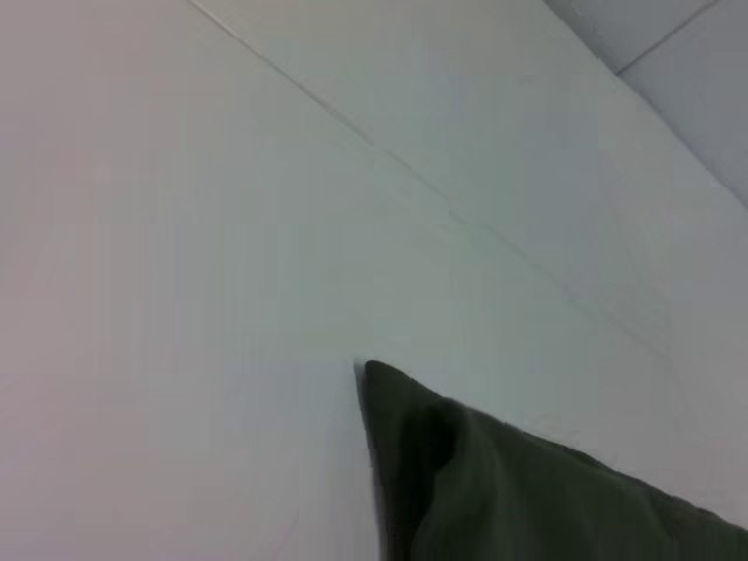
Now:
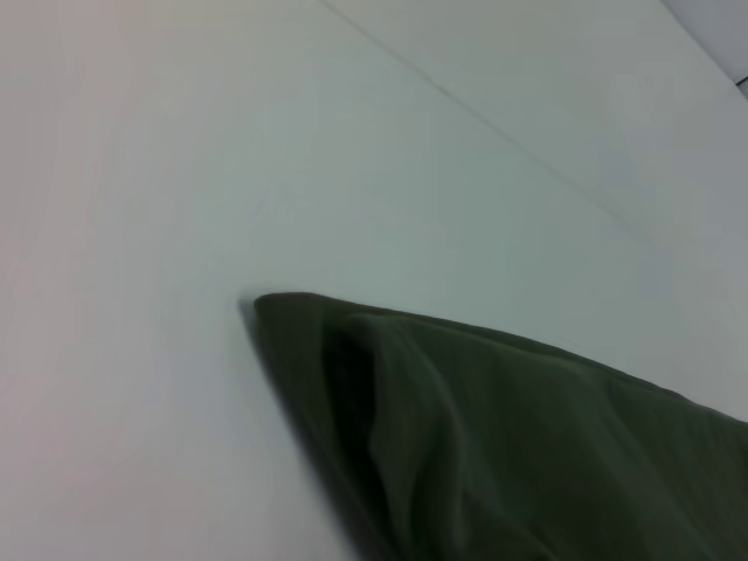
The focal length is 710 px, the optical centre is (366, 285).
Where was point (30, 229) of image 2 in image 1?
[216, 361]
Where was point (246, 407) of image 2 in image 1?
[365, 511]
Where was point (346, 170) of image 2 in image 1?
[428, 306]
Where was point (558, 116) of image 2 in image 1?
[594, 251]
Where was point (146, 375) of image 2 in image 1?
[296, 481]
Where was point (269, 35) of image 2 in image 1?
[367, 193]
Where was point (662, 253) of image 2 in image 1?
[690, 379]
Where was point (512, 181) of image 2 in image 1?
[559, 313]
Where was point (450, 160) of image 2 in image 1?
[508, 295]
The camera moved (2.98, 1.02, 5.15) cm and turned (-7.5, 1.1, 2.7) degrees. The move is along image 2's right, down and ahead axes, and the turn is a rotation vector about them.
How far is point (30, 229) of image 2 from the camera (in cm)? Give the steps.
Match in image 1: (216, 361)
Lens distortion: small
Corrected for the turn = (216, 361) rotated by (7.5, -1.1, -2.7) degrees = (204, 275)
Shift in x = 204 - 30 = 174 px
Pixels from centre = 204 - 366 = -162 px
Depth = (focal length · move right - pixels from centre · move ahead) / shift = (710 · 2.98 - (-162) · 5.15) / 174 = (2115.8 - (-834.3)) / 174 = 2950.1 / 174 = 17.0 cm
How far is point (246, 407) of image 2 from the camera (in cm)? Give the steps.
Match in image 1: (365, 511)
Lens distortion: small
Corrected for the turn = (365, 511) rotated by (7.5, -1.1, -2.7) degrees = (360, 412)
Shift in x = 360 - 246 = 114 px
Pixels from centre = 360 - 366 = -6 px
Depth = (focal length · move right - pixels from centre · move ahead) / shift = (710 · 2.98 - (-6) · 5.15) / 114 = (2115.8 - (-30.9)) / 114 = 2146.7 / 114 = 18.8 cm
